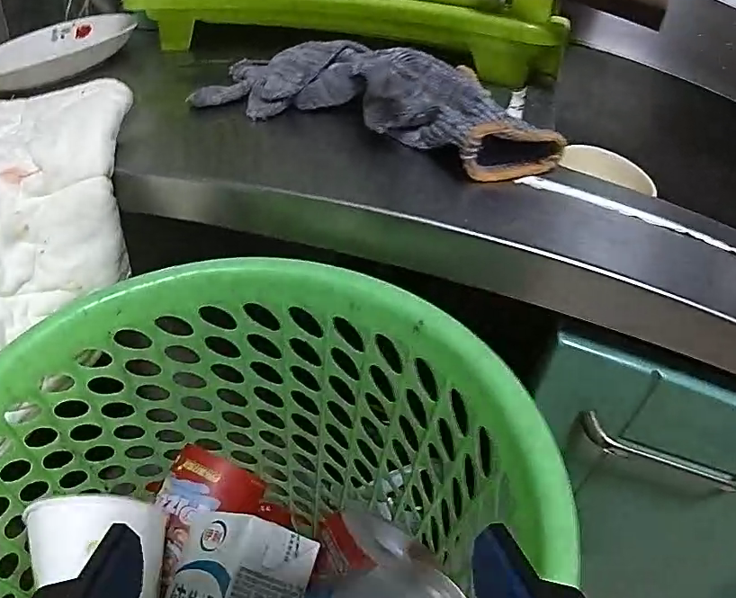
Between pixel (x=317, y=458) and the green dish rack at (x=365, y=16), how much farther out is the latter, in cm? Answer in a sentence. The distance from the camera to the green dish rack at (x=365, y=16) minus the distance to pixel (x=317, y=458) comes out to 6.6 centimetres.
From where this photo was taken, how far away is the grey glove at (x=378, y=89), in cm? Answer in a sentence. The photo places the grey glove at (x=378, y=89) at a depth of 30.1 centimetres.
